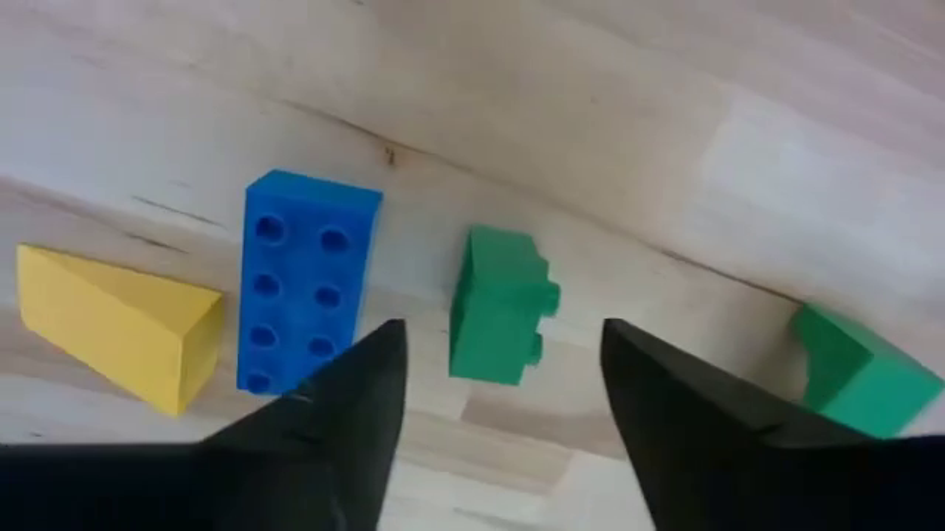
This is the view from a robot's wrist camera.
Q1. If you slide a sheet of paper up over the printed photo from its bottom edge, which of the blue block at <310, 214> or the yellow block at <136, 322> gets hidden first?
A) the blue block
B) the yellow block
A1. B

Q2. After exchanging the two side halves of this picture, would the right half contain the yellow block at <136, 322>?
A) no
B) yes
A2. B

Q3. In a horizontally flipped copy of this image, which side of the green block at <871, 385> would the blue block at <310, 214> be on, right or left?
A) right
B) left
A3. A

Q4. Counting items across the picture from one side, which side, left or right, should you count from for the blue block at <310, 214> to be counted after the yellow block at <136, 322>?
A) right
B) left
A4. B

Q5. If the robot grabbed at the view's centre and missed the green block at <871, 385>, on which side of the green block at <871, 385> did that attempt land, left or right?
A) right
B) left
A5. B

